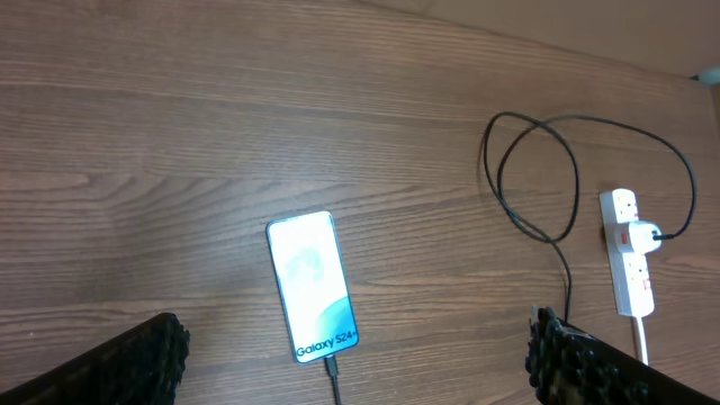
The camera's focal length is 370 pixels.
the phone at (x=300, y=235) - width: 2.9 in
